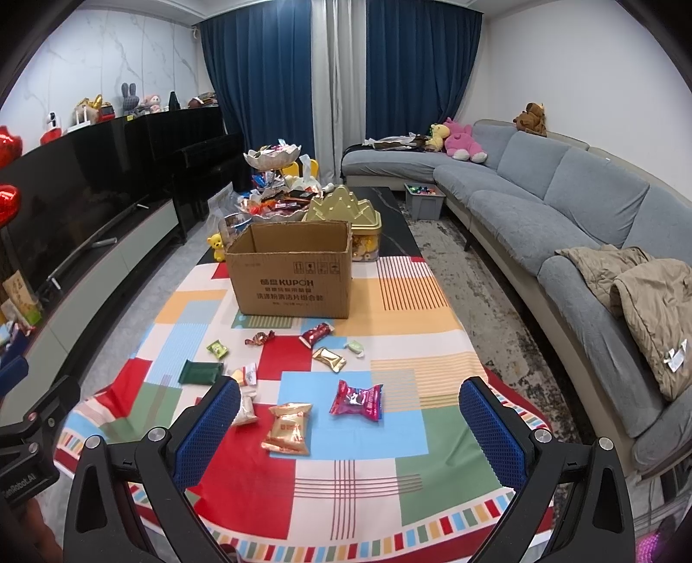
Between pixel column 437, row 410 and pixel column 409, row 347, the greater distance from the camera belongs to pixel column 409, row 347.
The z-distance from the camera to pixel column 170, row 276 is 145.2 centimetres.
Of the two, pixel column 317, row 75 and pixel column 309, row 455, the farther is pixel column 317, row 75.
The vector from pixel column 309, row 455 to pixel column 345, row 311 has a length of 28.1 centimetres.
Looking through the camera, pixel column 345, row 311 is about 52.2 centimetres away.
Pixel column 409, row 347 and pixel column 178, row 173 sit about 198.9 centimetres from each other.
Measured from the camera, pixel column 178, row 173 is 151.2 centimetres away.
